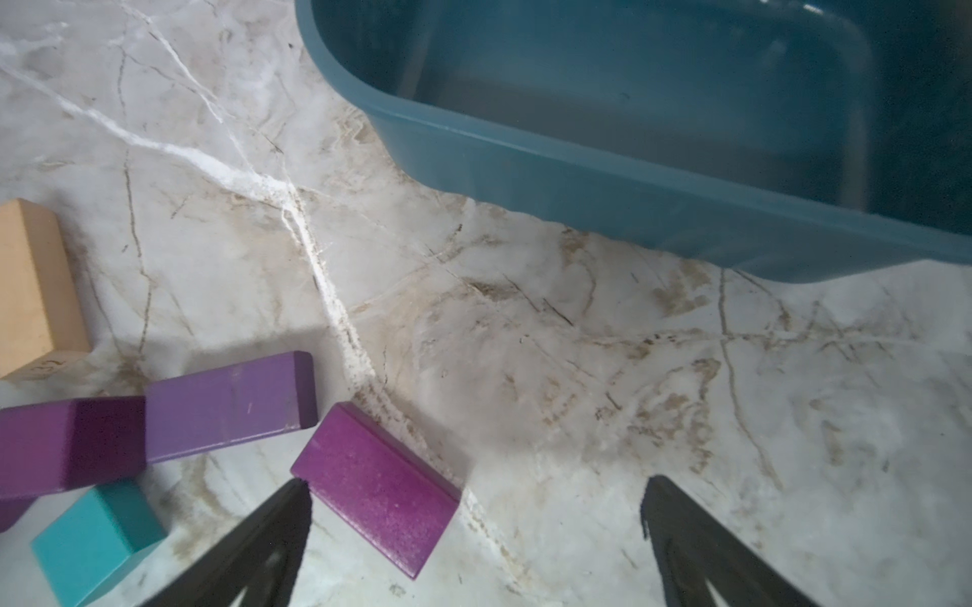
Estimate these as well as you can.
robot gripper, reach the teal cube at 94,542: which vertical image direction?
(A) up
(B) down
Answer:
B
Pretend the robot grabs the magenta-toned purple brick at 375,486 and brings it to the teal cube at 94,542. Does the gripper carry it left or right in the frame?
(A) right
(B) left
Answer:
B
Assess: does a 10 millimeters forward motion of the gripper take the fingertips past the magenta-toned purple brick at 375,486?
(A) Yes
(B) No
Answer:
B
